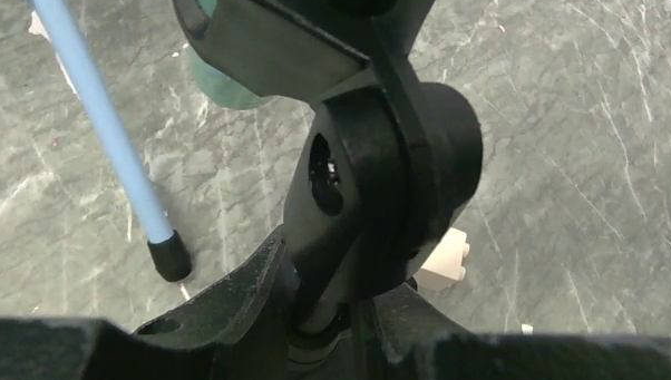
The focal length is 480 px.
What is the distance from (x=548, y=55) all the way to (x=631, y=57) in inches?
3.75

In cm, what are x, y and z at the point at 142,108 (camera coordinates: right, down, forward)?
(-12.7, -5.4, 31.9)

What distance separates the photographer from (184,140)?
316 millimetres

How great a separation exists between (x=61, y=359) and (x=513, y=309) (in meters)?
0.322

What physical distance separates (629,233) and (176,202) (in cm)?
33.2

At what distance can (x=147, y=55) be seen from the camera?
1.103 ft

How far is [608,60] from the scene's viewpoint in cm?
44.1

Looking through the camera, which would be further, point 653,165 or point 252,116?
point 653,165

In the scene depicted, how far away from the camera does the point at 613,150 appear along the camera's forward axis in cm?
39.5

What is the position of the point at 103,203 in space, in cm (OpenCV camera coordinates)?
(-13.8, 0.8, 28.8)

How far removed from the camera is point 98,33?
334 millimetres

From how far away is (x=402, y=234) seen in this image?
0.242ft

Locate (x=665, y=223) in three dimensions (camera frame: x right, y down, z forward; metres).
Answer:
(0.264, 0.027, 0.376)

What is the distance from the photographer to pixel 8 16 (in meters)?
0.325

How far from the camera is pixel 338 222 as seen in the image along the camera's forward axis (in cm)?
7.7

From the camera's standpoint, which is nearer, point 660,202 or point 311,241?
point 311,241

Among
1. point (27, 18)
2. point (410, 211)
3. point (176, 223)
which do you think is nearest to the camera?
point (410, 211)

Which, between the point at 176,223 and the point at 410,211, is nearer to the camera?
the point at 410,211

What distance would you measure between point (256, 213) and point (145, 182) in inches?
3.04

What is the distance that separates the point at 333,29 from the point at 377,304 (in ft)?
0.167

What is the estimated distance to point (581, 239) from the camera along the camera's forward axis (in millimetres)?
352

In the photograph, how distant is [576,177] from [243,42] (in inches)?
14.19

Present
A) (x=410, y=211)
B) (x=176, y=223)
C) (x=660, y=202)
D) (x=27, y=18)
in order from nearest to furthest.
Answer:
(x=410, y=211), (x=176, y=223), (x=27, y=18), (x=660, y=202)
